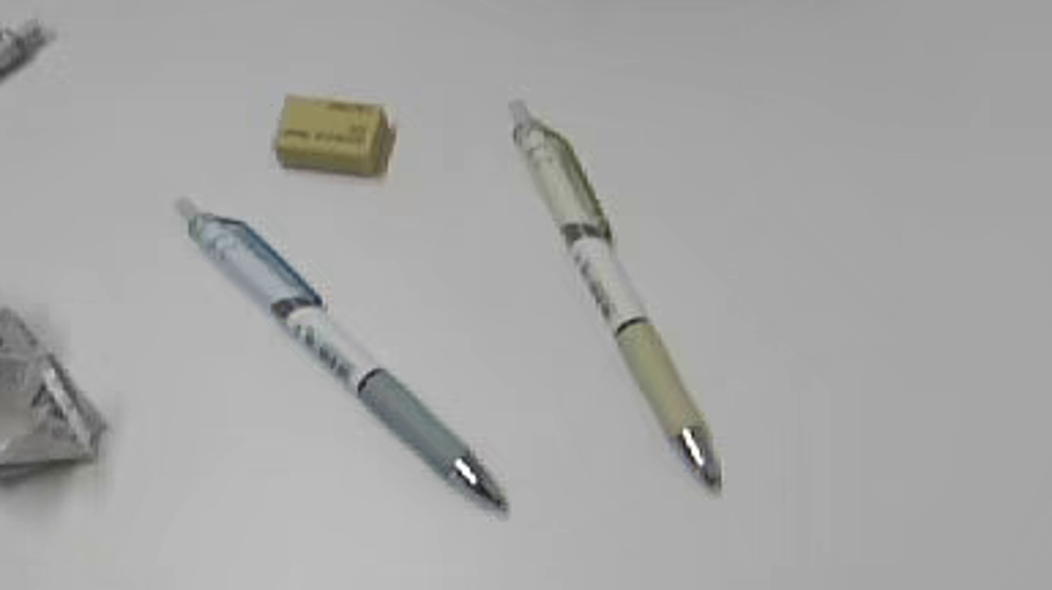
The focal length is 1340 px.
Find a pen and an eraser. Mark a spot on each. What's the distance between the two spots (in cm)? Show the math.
Pen: at (228, 241), depth ~ 40.7 cm
Eraser: at (323, 132), depth ~ 41.9 cm
Gap across the image ~ 4.5 cm
Depth gap = 41.9 - 40.7 = 1.2 cm
Straight-line distance = sqrt(gap across the image**2 + depth gap**2) = sqrt(4.5**2 + 1.2**2) = 4.7 cm
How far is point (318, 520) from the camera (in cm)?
37.3
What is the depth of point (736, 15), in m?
0.444
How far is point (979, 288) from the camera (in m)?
0.392
